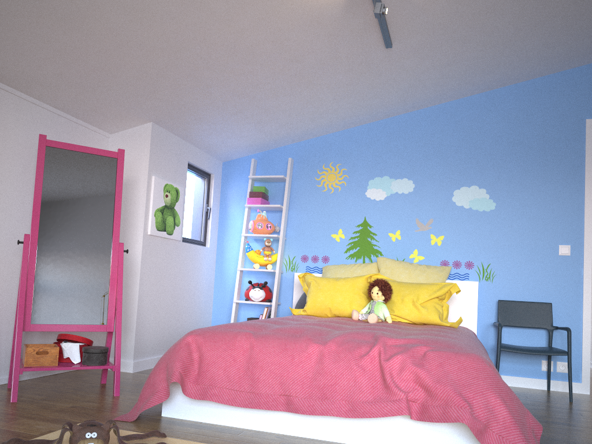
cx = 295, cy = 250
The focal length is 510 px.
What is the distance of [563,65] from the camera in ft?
13.2

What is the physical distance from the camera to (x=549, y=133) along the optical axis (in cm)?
411

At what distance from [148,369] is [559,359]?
314cm

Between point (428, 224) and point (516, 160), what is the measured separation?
0.86 meters

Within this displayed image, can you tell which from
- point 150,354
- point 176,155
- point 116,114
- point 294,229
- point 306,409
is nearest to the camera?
point 306,409

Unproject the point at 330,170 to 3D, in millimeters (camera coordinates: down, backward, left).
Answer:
(-723, -4628, -316)

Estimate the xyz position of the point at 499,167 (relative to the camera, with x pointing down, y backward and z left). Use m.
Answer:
(-0.67, -4.20, -1.67)

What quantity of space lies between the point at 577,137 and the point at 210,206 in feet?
10.3

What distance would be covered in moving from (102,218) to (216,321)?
197 cm

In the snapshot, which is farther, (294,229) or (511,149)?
(294,229)

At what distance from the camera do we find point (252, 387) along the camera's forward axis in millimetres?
2359

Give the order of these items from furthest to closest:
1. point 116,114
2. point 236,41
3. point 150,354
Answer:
point 150,354, point 116,114, point 236,41

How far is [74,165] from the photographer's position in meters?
3.08

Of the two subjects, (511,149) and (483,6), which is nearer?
(483,6)

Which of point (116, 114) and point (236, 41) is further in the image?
point (116, 114)

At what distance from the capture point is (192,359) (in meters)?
2.49

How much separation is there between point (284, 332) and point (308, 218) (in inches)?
85.5

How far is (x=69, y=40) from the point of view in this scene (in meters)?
2.68

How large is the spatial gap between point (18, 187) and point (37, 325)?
881mm

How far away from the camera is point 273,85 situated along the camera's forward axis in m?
3.56

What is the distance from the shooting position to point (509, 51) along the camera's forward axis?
3.62 meters

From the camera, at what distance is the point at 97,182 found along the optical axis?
314 centimetres

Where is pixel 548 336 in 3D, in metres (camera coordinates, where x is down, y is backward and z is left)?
(0.66, -3.90, -1.93)
